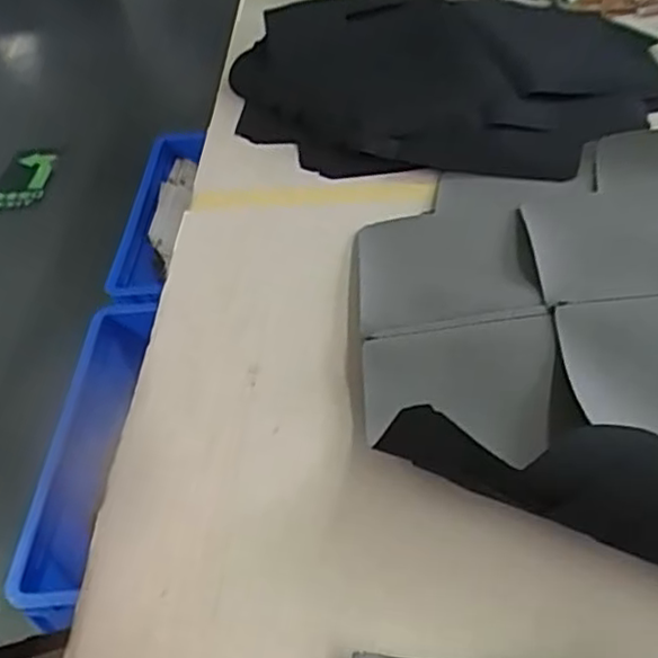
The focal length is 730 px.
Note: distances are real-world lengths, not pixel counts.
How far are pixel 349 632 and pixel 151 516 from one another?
0.304 feet

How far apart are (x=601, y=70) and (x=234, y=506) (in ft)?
1.331

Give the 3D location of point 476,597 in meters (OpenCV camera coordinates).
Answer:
(0.053, 0.096, 0.263)

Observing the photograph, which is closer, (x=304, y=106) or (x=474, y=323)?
(x=474, y=323)

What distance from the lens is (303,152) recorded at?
1.585 feet

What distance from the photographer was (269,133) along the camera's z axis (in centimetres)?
49.7

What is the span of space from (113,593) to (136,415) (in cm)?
8.6

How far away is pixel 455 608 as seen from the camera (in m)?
0.261

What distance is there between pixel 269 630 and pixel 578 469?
123 millimetres

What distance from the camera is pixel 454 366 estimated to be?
331mm

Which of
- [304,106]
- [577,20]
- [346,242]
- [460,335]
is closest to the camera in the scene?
[460,335]

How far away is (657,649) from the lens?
24.2 cm

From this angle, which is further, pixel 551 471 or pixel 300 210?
pixel 300 210

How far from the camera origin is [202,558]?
0.285 metres

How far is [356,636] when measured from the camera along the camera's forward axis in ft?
0.848

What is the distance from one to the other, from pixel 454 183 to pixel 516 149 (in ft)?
0.155

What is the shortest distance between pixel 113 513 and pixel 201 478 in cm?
3.7

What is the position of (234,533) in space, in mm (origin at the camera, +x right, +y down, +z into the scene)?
(-37, 81, 291)

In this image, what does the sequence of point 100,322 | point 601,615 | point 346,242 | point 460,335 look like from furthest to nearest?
point 100,322
point 346,242
point 460,335
point 601,615

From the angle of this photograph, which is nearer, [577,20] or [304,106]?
[304,106]

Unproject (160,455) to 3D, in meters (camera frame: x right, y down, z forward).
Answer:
(-0.073, 0.055, 0.319)

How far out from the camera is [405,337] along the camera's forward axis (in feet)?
1.128

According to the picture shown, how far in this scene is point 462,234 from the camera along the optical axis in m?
0.399
